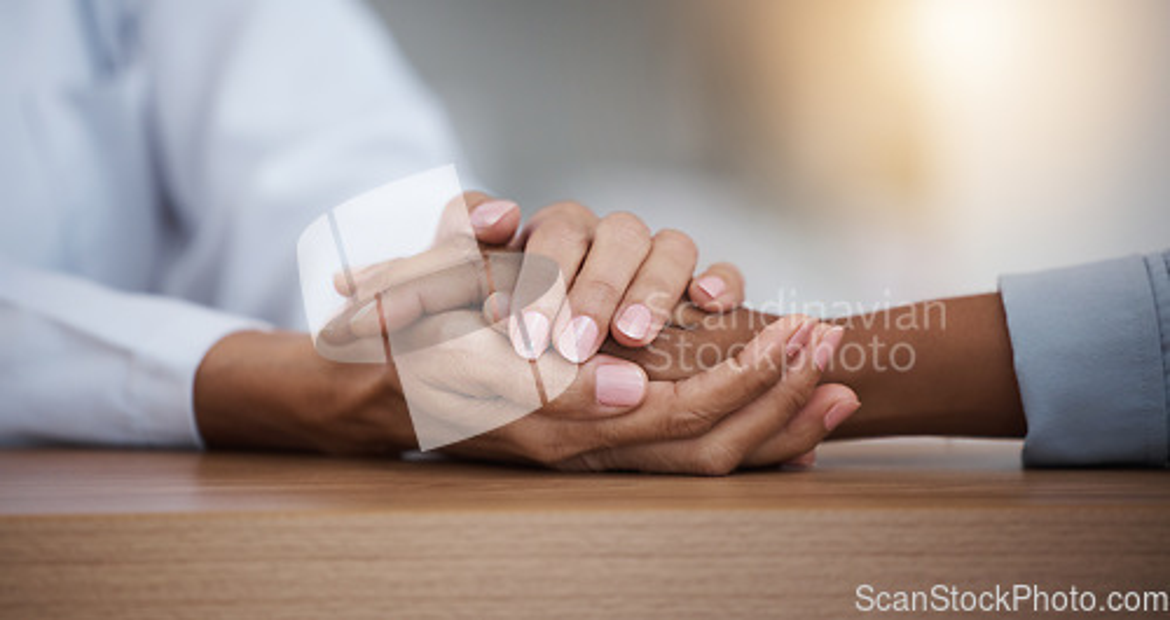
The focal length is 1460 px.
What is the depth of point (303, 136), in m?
0.73
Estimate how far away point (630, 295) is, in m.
0.52
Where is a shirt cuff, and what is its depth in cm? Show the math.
Pixel: (176, 373)
Edges: (143, 443), (204, 310)
Apparent size = sqrt((204 - 143)^2 + (443 - 310)^2) = 146 px
Physical size: about 5.8 cm
Depth = focal length * physical size / apparent size = 1460 * 5.8 / 146 = 58.0 cm
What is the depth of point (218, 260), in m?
0.76
